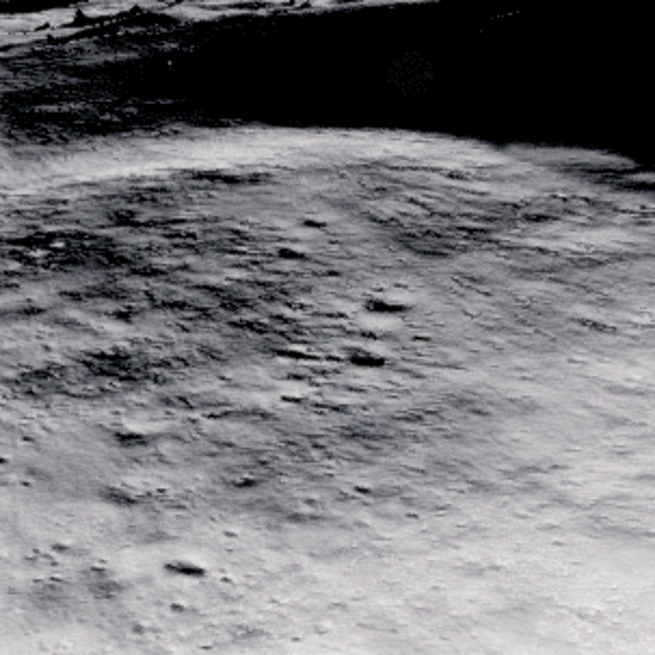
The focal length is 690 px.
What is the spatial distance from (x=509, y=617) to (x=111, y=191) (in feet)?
99.2

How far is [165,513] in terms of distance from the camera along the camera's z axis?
48.0 feet

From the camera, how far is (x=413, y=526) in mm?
13393

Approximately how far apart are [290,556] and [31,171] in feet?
118

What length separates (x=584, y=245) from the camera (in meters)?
24.9

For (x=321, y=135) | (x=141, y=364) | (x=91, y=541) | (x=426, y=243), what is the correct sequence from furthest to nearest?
(x=321, y=135) → (x=426, y=243) → (x=141, y=364) → (x=91, y=541)

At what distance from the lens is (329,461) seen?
1556 centimetres

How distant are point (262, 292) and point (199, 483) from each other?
921 cm

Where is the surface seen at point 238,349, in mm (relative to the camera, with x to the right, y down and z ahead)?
(-2465, 480, 20505)

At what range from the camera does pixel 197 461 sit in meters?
16.1

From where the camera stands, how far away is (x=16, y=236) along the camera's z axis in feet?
99.5

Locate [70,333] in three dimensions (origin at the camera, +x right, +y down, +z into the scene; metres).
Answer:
(-7.77, 0.02, 22.29)

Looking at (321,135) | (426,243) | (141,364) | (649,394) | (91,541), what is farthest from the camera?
(321,135)

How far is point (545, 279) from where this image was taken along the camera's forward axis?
22.6 metres

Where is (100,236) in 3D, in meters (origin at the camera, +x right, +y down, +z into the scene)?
(-9.24, -3.92, 29.22)

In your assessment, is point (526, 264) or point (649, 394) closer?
point (649, 394)

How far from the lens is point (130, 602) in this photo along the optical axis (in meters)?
12.5

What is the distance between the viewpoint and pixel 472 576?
1169cm

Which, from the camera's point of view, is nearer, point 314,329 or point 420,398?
point 420,398

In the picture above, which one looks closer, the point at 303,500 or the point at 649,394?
the point at 303,500

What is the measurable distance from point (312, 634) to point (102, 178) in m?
32.4

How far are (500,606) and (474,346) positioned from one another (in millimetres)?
9346

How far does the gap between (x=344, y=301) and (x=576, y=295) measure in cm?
741
